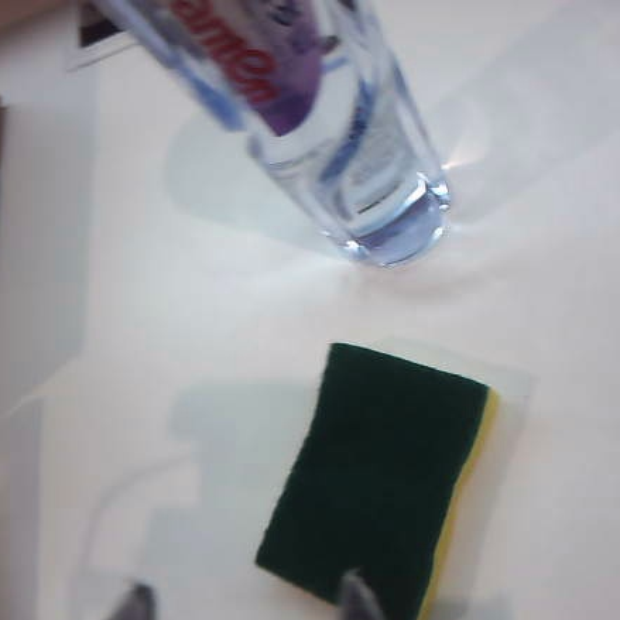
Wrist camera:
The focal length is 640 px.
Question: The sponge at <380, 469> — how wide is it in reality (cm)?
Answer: 6.7

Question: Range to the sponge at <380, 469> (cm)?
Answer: 25.7

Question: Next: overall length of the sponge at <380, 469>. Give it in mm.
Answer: 97

